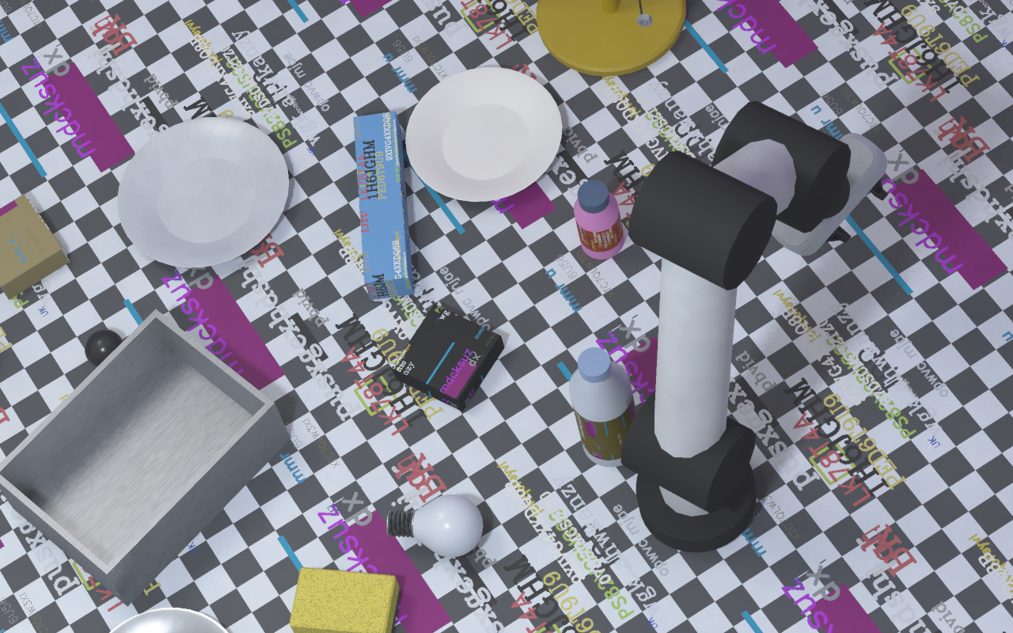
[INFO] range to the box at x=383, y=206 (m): 2.87
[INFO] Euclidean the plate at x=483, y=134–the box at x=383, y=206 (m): 0.14
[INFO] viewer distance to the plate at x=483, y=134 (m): 2.94
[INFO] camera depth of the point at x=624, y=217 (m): 2.87
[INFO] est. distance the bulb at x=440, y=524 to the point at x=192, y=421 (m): 0.30
